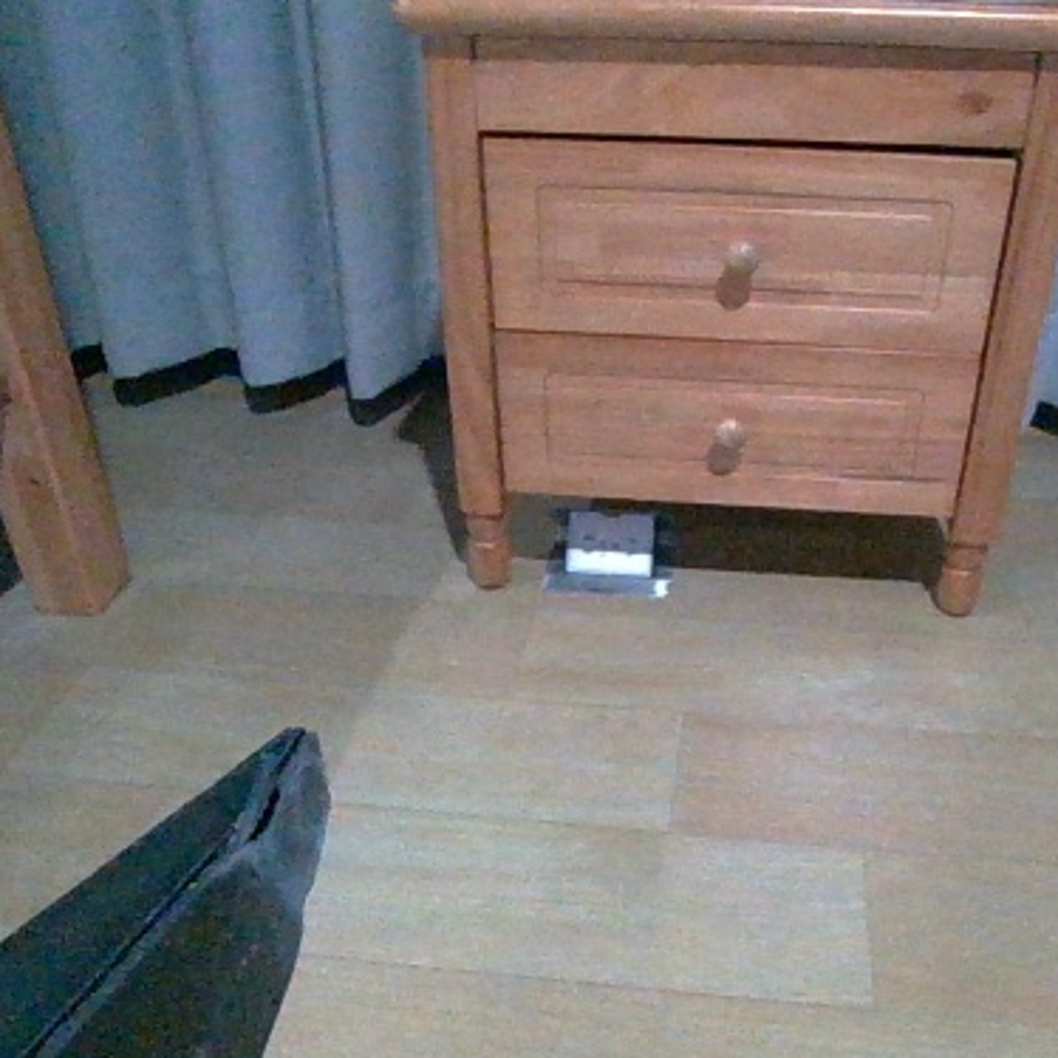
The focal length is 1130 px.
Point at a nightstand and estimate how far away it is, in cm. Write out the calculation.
Position in the image: (756, 199)
Edge pixels: (442, 254), (1047, 288)
Size in the image = √((1047 − 442)² + (288 − 254)²) = 606 px
Physical size ≈ 43.0 cm
Distance from the camera = focal length × physical size ÷ size in the image = 1130 × 43.0 ÷ 606 = 80.2 cm
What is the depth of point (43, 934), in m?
0.073
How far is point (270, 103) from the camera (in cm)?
102.3
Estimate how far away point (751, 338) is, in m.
0.842
